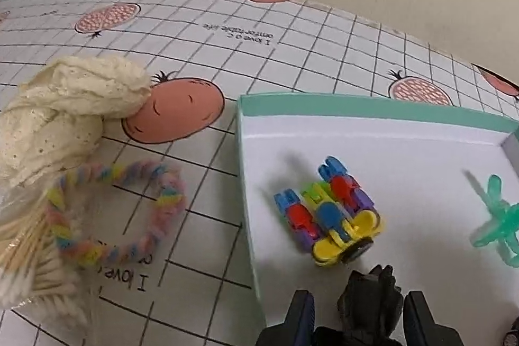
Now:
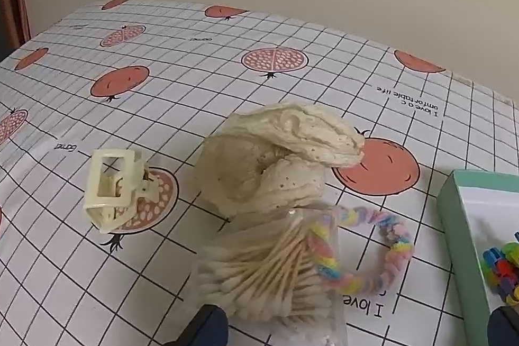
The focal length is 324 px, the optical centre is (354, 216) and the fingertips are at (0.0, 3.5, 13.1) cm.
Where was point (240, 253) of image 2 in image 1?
out of view
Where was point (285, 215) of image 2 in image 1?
[38, 182]
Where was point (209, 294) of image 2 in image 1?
out of view
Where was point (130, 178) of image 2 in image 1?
out of view
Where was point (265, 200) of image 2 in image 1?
[27, 169]
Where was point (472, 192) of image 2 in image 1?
[281, 122]
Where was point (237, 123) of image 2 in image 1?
[23, 92]
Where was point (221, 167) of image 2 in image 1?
[9, 143]
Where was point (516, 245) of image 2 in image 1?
[317, 183]
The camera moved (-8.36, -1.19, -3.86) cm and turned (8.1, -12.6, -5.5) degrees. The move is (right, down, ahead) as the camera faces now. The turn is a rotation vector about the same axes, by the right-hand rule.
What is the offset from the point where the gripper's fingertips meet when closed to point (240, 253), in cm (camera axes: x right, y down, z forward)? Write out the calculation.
In image 1: out of view, so can't triangulate
Depth by eye ≈ 14.0 cm
Right of the camera ≈ -5.1 cm
Down from the camera ≈ 1.7 cm
Offset = (right, down, depth) - fingertips = (-5.1, 1.7, 14.0) - (0.0, 3.5, 13.1) = (-5.1, -1.8, 0.9) cm
Between the fingers? no
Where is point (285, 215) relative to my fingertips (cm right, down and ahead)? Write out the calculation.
In image 1: (38, 182)
Lens distortion: too large to triangulate
Depth by eye ≈ 16.0 cm
Right of the camera = (x - centre x) · depth / focal length = (285 - 354) · 16.0 / 324 = -3.4 cm
Down from the camera = (y - centre y) · depth / focal length = (215 - 216) · 16.0 / 324 = 0.0 cm
Offset = (right, down, depth) - fingertips = (-3.4, 0.0, 16.0) - (0.0, 3.5, 13.1) = (-3.4, -3.5, 2.9) cm
Between the fingers? no
